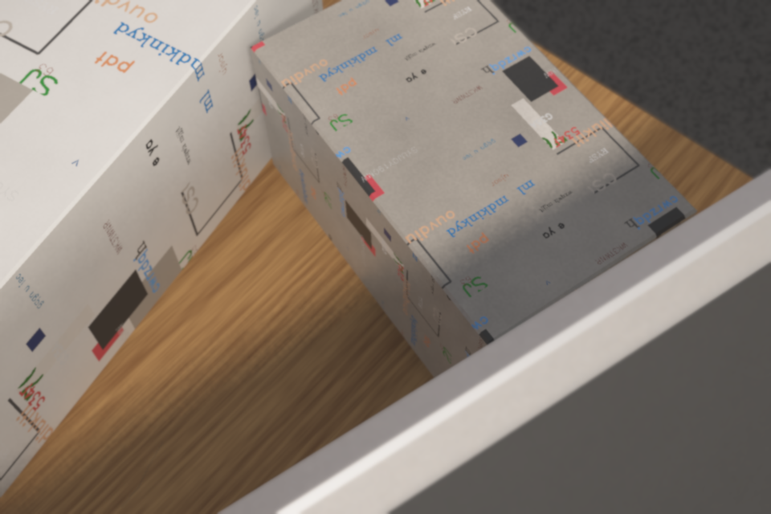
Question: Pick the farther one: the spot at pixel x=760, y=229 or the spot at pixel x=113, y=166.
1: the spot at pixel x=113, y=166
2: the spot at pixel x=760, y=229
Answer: 1

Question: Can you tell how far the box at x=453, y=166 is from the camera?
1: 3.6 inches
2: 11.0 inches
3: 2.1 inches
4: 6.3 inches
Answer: 2

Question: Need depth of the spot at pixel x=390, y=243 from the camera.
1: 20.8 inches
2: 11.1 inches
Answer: 2

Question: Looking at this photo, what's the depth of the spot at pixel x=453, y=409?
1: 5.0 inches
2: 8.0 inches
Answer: 1

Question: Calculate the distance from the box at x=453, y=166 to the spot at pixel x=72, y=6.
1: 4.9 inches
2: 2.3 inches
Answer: 1

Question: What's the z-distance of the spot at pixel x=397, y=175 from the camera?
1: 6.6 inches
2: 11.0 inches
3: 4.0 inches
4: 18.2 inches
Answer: 2

